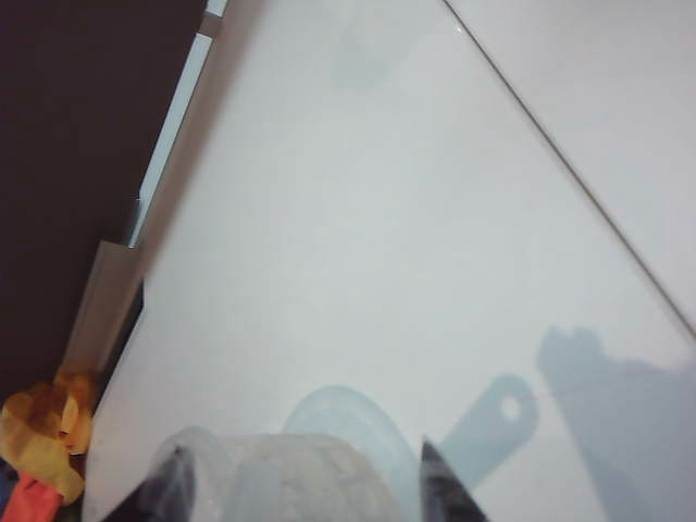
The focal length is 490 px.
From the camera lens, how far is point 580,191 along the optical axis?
159 mm

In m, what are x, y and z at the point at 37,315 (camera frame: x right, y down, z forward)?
(-0.505, 0.090, 0.792)

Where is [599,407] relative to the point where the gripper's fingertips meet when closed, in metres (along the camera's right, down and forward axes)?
(0.080, 0.006, 0.049)

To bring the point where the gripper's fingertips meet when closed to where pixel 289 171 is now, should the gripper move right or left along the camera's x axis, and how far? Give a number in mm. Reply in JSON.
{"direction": "left", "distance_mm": 35}

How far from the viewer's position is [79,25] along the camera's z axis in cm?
47.0

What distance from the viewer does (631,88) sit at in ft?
0.492

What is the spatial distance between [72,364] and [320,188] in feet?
2.535

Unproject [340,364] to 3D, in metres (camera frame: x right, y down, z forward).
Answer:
(-0.007, 0.055, 0.257)

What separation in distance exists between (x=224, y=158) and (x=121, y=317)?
435 millimetres

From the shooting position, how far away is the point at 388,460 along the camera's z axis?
0.216 meters

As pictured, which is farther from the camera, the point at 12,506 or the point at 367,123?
the point at 12,506

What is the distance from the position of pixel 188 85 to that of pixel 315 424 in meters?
0.456

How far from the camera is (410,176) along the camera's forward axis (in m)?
0.230

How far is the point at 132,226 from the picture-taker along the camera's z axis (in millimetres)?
699

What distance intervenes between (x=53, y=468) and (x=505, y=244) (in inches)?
36.40

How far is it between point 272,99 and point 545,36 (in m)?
0.242

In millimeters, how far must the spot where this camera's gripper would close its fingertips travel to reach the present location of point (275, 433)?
223

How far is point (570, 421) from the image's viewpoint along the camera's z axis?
151 mm

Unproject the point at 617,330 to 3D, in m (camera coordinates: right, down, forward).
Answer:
(0.076, 0.020, 0.143)

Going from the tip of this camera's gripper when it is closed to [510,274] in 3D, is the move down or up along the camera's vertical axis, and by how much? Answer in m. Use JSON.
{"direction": "up", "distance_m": 0.032}

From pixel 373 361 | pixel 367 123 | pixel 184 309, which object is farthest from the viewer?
pixel 184 309

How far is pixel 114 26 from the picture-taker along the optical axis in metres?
0.480

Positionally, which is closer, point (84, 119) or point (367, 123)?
point (367, 123)

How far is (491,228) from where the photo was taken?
18.7cm

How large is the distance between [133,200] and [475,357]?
1.957ft

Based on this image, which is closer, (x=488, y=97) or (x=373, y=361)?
(x=488, y=97)

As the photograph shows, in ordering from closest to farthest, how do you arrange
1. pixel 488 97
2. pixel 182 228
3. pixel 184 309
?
pixel 488 97 → pixel 184 309 → pixel 182 228
